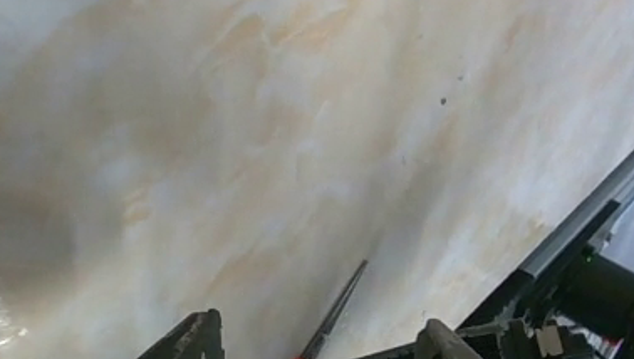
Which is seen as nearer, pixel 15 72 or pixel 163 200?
pixel 15 72

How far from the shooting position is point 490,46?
274mm

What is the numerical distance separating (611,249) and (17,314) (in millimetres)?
843

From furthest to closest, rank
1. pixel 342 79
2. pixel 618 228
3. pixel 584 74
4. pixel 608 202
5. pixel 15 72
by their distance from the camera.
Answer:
1. pixel 618 228
2. pixel 608 202
3. pixel 584 74
4. pixel 342 79
5. pixel 15 72

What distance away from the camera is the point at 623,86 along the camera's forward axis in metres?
0.490

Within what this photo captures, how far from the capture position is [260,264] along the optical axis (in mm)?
212

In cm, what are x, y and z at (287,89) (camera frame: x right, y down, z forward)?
(-0.7, -2.2, 18.2)

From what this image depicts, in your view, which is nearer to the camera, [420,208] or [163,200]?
[163,200]

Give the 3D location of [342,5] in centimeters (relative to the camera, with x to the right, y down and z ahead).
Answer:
(0.6, -4.3, 18.4)

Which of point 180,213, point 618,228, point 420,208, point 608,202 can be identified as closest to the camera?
point 180,213

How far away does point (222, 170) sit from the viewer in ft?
0.577

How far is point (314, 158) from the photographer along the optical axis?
0.208 meters

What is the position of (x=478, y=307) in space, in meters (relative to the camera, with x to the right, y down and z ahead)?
(0.111, 0.088, 0.491)

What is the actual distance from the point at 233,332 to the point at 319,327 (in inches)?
2.27

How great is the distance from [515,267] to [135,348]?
397 millimetres

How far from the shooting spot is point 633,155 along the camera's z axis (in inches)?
28.38

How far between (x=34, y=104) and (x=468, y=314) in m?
0.398

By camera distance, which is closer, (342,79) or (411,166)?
(342,79)

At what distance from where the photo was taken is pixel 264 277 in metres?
0.217

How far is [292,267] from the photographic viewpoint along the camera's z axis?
229 millimetres

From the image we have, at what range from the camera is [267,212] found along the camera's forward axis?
201mm

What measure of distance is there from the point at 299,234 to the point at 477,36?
9.8 centimetres

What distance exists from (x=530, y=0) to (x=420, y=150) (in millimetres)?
75
